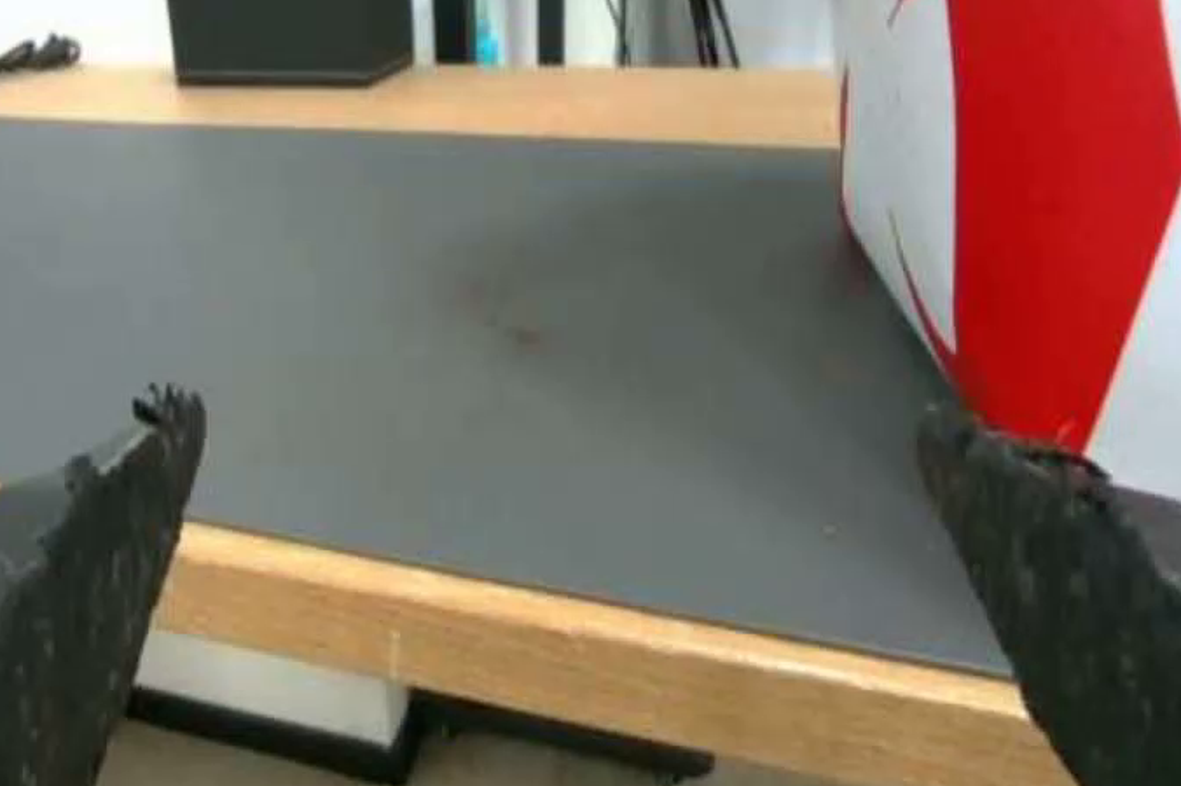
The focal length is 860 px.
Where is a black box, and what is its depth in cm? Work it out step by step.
Position in the image: (311, 7)
Edge pixels: (170, 18), (409, 7)
Apparent span = sqrt((409 - 170)^2 + (18 - 7)^2) = 239 px
Real span ≈ 22.2 cm
Depth = focal length * real span / apparent span = 860 * 22.2 / 239 = 79.9 cm
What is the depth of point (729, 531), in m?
0.245
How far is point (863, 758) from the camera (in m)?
0.207
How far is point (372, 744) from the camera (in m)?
1.229
